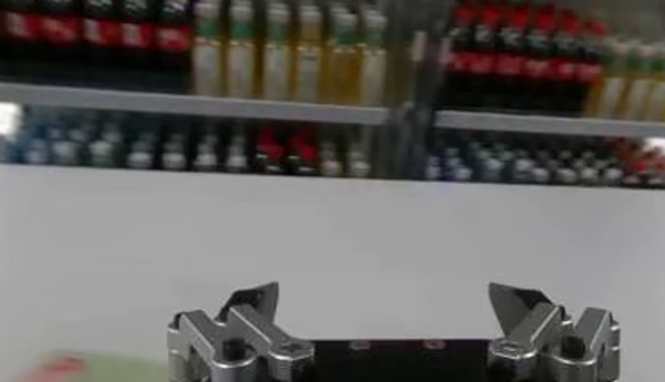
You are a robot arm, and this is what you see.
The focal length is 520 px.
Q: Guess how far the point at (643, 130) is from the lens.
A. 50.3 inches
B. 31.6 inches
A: A
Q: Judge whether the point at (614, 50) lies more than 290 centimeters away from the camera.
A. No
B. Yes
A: A
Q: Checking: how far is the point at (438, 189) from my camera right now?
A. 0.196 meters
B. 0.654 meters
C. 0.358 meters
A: B
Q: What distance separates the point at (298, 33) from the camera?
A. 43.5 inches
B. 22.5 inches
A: A
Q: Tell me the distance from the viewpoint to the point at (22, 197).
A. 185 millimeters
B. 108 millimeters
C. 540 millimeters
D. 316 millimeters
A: C
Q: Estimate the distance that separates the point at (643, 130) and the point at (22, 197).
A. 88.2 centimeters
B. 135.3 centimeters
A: B
